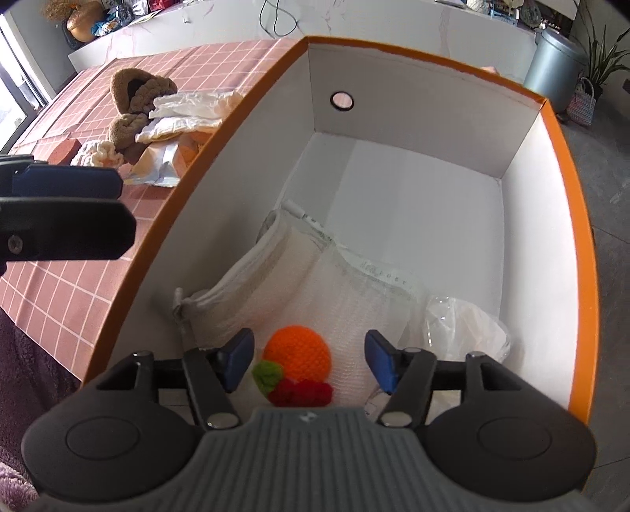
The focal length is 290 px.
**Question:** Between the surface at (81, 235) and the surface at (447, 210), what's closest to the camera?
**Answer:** surface at (81, 235)

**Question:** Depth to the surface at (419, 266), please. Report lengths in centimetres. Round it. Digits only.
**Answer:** 22

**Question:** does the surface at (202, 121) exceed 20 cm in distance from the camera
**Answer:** yes

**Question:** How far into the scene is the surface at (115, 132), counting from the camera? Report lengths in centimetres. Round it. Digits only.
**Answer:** 25

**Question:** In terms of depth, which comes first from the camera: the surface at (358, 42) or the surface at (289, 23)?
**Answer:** surface at (358, 42)

